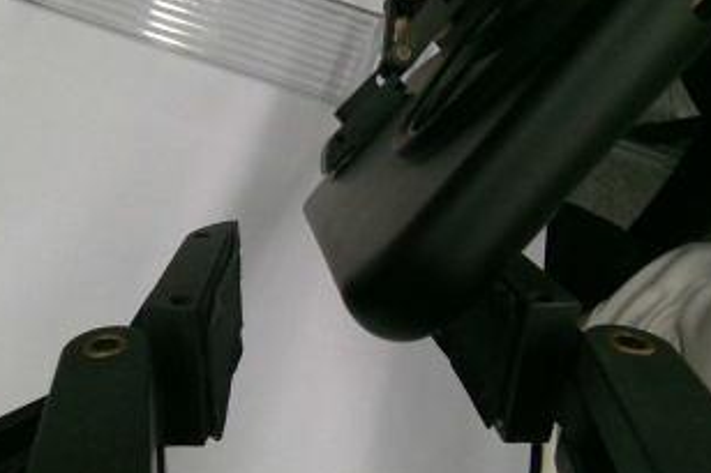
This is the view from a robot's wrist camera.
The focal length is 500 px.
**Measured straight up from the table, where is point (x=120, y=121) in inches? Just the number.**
0.0

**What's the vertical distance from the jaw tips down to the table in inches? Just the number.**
5.9

